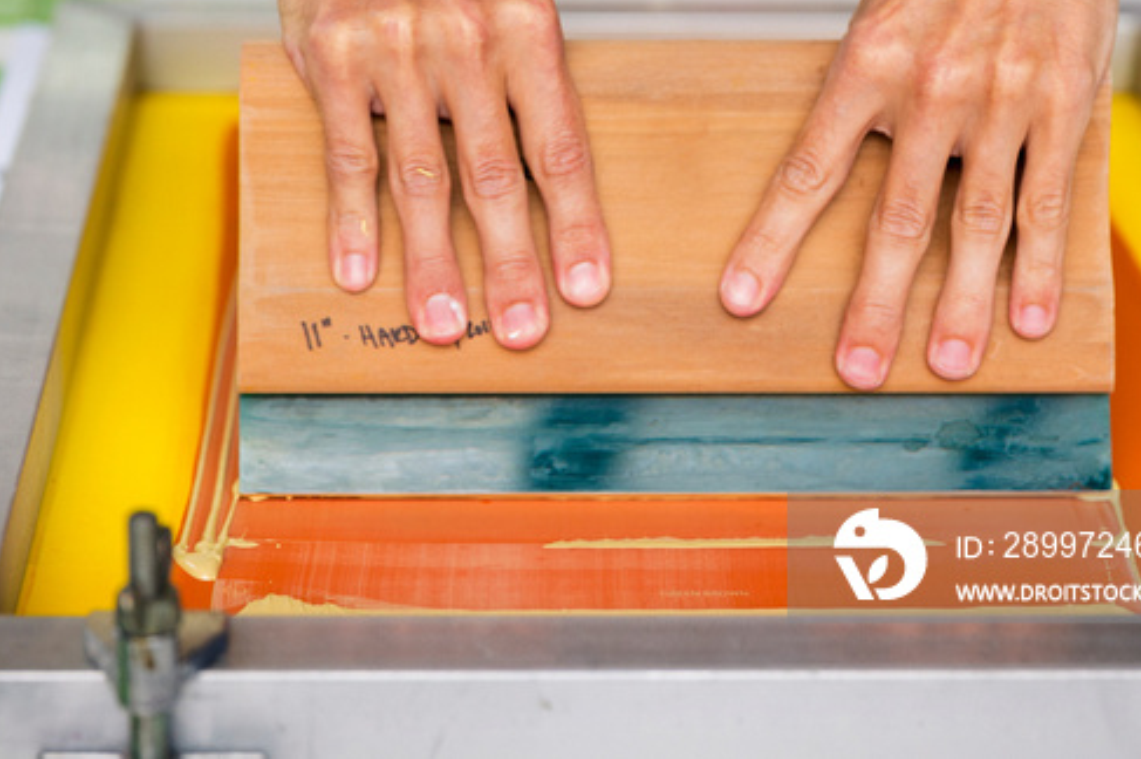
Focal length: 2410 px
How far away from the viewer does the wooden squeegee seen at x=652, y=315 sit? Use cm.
Approx. 77.0 cm.
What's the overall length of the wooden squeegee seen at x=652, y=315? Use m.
Approx. 0.280 m.
